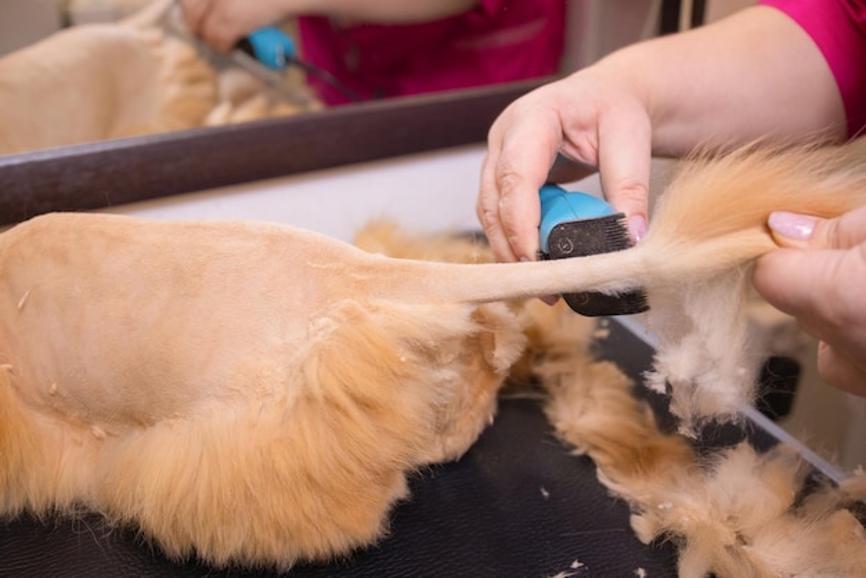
1. Does the pet hair clipper near <584, 239> surpass 65 millimeters in width?
no
